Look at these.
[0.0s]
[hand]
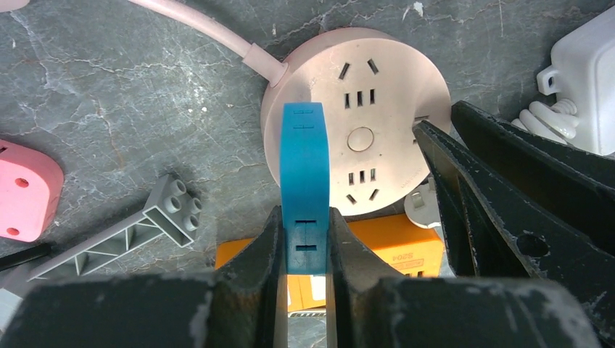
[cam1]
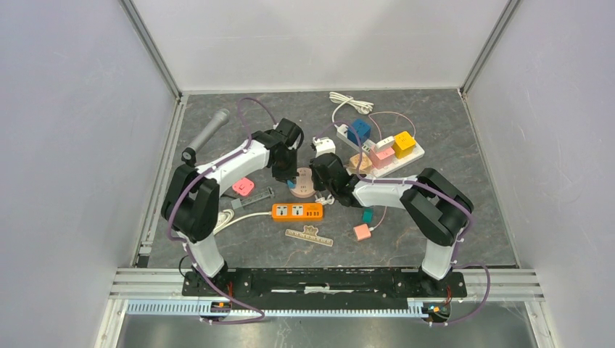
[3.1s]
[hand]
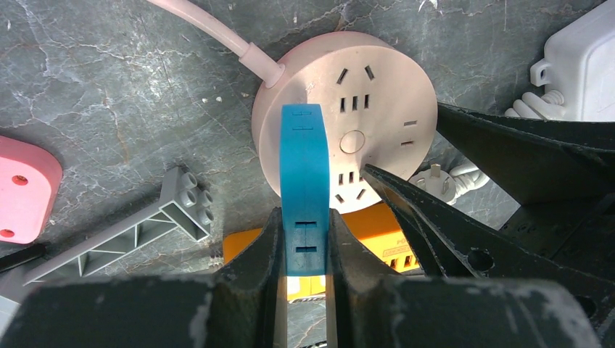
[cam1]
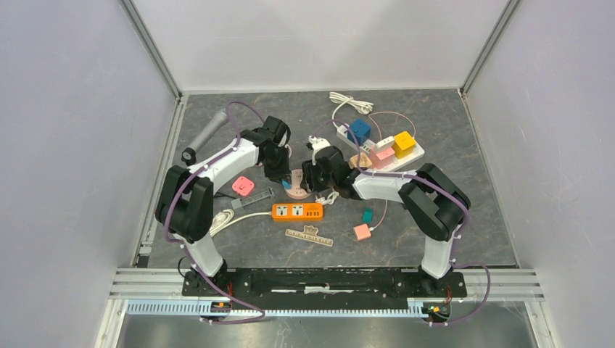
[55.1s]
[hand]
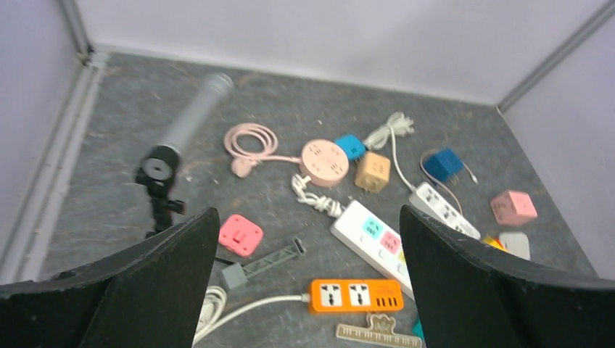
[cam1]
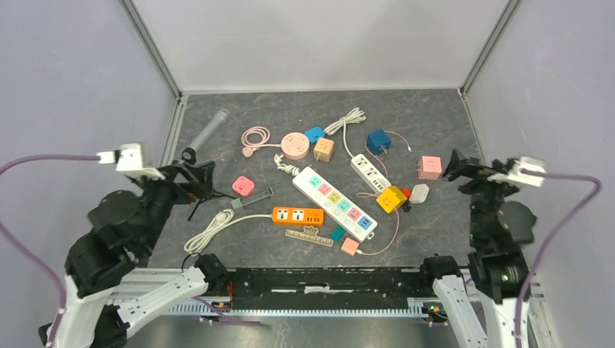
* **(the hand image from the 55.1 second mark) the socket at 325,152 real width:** 4 inches
